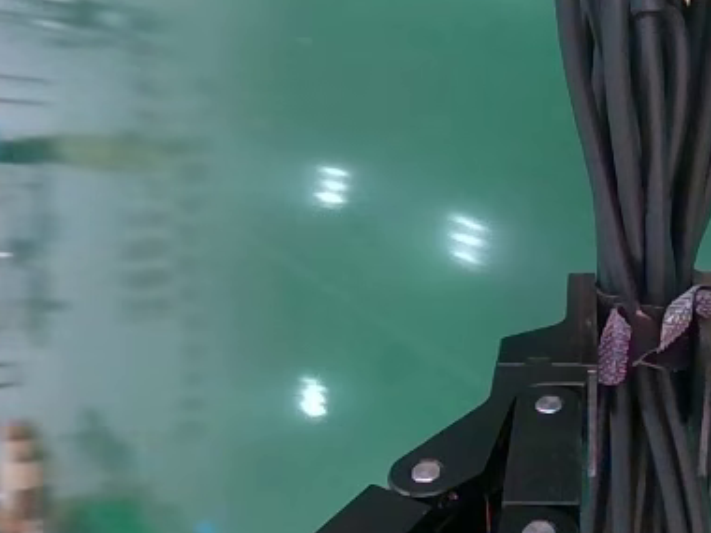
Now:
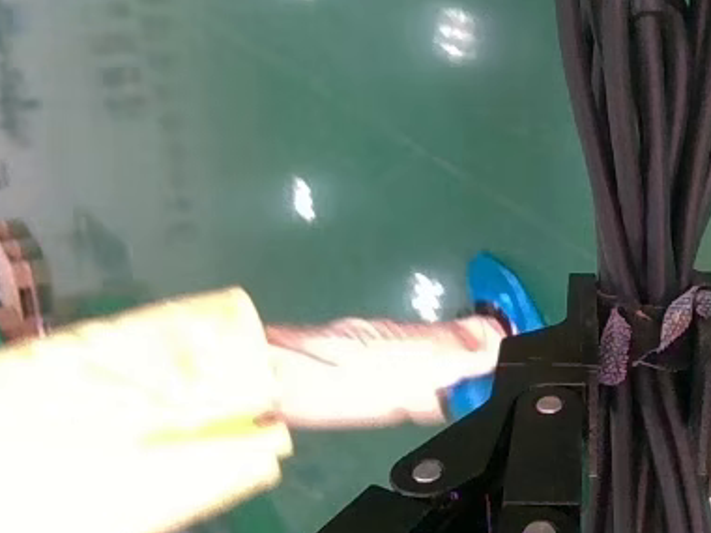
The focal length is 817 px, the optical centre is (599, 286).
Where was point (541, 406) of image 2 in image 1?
on the gripper
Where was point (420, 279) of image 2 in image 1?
hidden
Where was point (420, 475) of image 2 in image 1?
on the gripper
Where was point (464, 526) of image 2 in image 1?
on the gripper
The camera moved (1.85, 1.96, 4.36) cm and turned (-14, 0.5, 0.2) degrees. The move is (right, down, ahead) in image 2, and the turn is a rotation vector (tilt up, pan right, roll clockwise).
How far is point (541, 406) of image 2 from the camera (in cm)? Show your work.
Match in image 1: it moves with the camera, so can't triangulate
Depth by eye ≈ 12.2 cm
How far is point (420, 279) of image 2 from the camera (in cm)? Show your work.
Match in image 1: hidden, so can't triangulate
Depth by eye ≈ 70.8 cm
